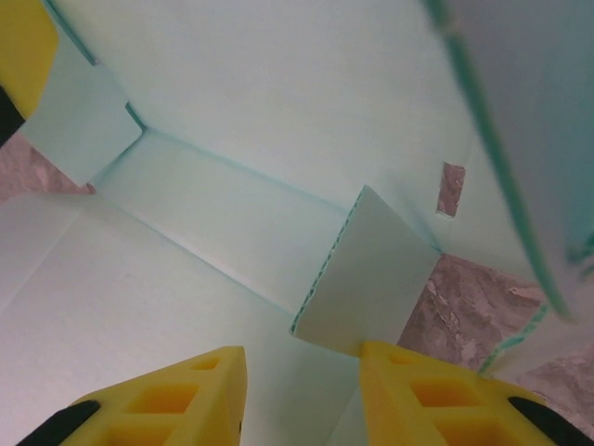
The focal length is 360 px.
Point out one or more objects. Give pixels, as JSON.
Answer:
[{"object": "inner card", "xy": [278, 121]}]

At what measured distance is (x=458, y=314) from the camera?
0.166 m

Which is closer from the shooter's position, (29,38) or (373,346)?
(373,346)

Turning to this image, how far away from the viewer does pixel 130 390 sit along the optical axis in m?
0.069

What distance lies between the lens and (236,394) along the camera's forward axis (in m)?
0.084

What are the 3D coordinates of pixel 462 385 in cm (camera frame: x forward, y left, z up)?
(6.9, -3.2, -3.1)

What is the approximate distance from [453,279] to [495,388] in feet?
0.363

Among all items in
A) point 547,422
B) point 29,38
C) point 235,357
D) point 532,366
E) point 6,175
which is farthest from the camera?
point 6,175

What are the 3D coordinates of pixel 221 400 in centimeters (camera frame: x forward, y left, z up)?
(7.0, 1.5, -3.5)

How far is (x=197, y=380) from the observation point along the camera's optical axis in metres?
0.072

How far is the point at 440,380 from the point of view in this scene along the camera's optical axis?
0.071 meters

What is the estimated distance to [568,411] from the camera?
0.478 ft

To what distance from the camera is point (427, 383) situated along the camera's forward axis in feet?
0.234

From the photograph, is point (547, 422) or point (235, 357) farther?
point (235, 357)

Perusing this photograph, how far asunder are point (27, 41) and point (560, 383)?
0.764ft

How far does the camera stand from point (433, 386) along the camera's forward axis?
0.236ft

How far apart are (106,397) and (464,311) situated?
0.150 meters

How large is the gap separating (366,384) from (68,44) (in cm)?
16.0
